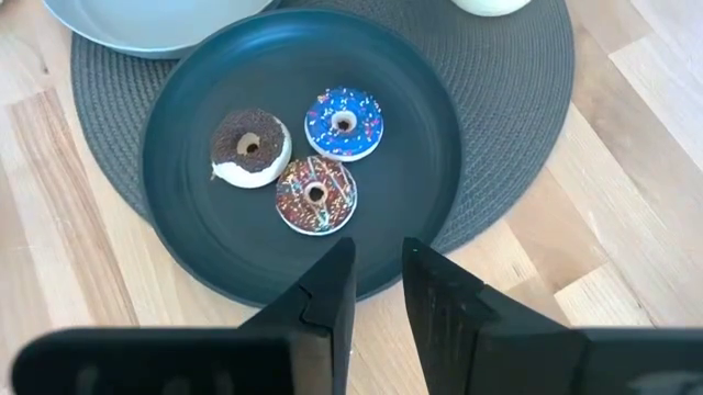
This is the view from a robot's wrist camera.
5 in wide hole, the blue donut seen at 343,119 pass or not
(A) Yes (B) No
(A) Yes
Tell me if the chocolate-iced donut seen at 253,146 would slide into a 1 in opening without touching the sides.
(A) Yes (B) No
(B) No
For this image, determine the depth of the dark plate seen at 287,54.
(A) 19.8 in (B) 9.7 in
(B) 9.7 in
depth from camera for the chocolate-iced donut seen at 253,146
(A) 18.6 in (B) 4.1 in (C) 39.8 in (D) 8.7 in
(D) 8.7 in
